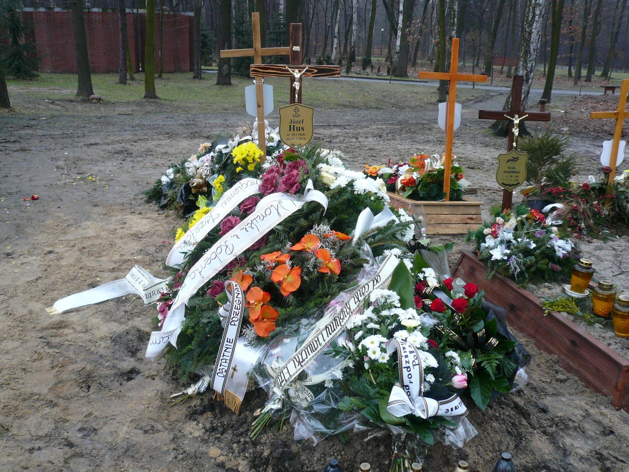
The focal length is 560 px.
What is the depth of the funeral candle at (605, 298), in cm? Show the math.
Opposite edges: (607, 280), (599, 316)
True size ~ 18.6 cm
Size in the image = sqrt((607 - 599)**2 + (316 - 280)**2) = 37 px
Distance from the camera = focal length * true size / size in the image = 560 * 18.6 / 37 = 281.5 cm
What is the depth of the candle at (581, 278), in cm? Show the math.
Opposite edges: (587, 259), (575, 292)
True size ~ 19.6 cm
Size in the image = sqrt((587 - 575)**2 + (292 - 259)**2) = 35 px
Distance from the camera = focal length * true size / size in the image = 560 * 19.6 / 35 = 313.6 cm
